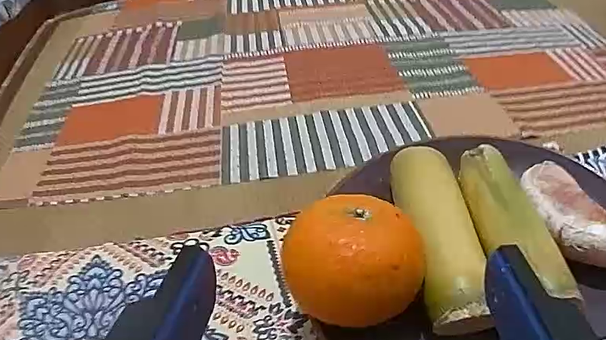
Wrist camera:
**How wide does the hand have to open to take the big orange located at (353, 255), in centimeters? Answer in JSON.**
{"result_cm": 6.0}

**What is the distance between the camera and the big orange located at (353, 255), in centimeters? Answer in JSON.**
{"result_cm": 18.9}

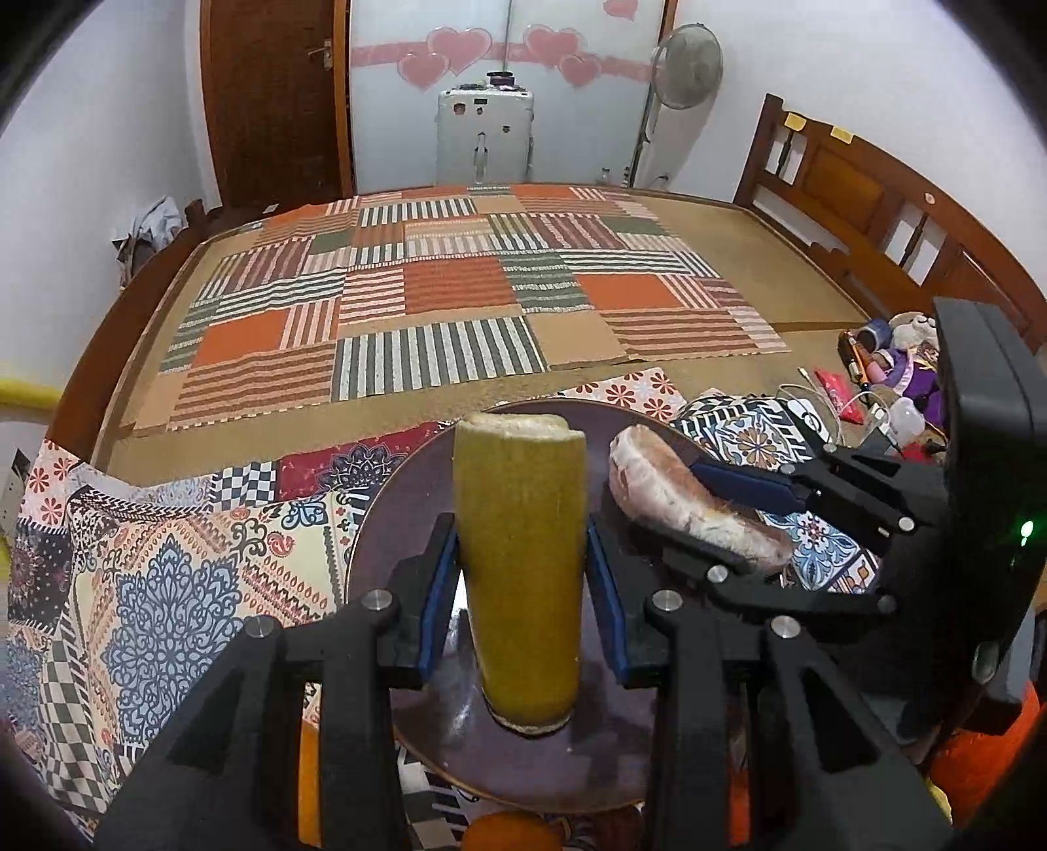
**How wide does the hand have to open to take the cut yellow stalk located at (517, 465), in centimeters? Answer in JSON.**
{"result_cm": 3.3}

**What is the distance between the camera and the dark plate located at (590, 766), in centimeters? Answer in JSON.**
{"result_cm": 11.1}

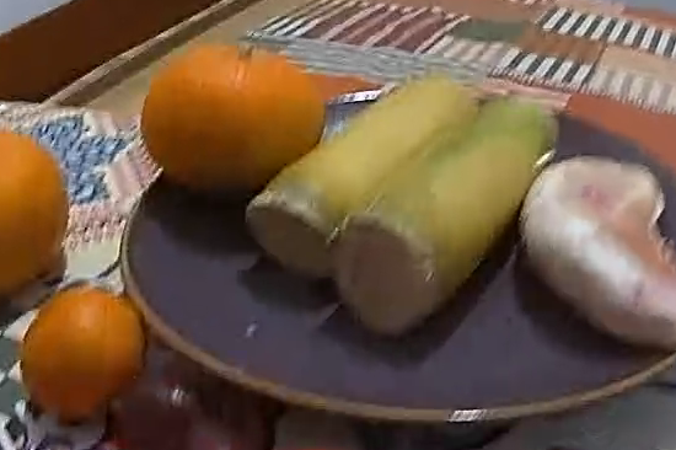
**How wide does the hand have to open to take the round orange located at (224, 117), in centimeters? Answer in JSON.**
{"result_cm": 6.2}

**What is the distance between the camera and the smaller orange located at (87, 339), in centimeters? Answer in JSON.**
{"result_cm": 18.7}

